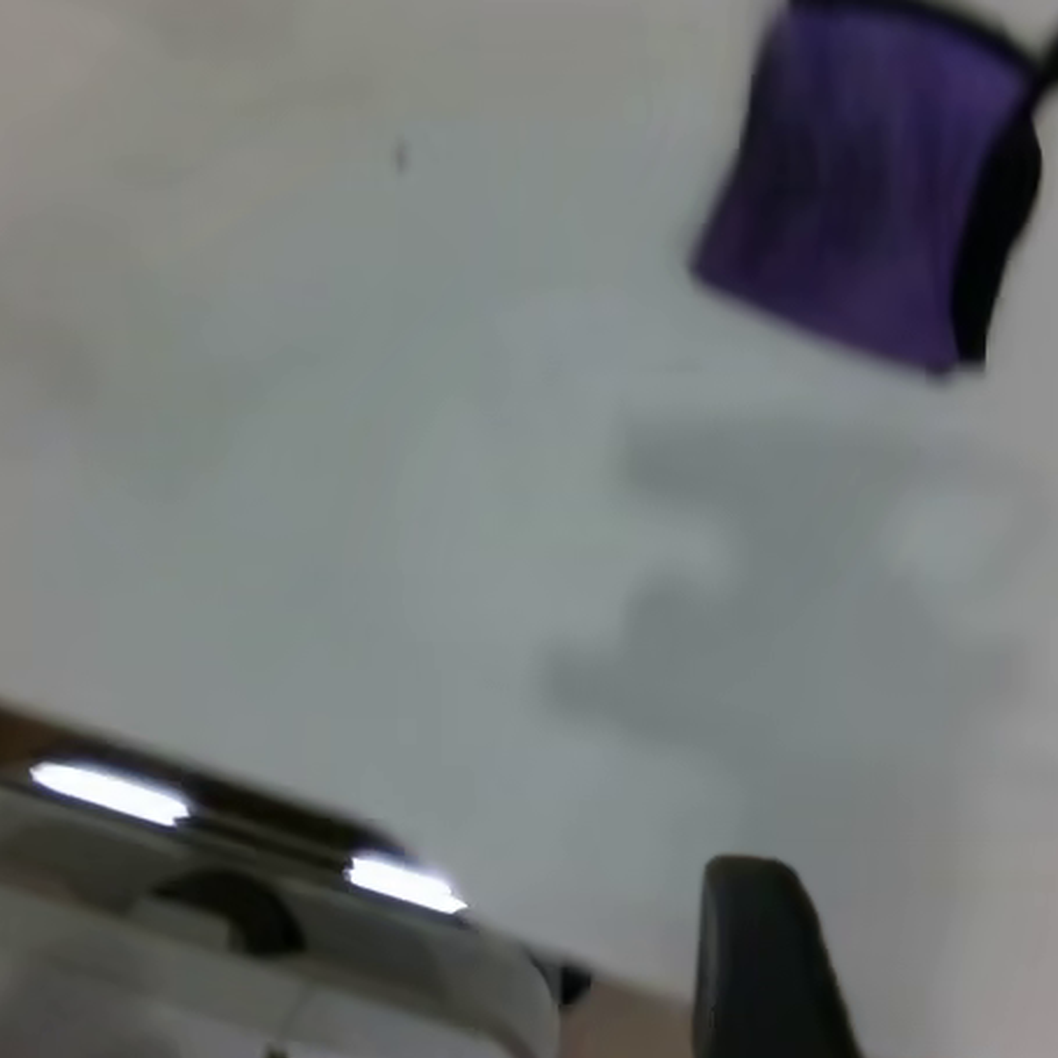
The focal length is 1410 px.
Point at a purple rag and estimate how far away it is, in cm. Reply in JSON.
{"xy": [873, 189], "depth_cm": 48.1}
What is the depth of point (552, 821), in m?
0.519
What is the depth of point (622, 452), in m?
0.508
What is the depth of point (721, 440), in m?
0.503
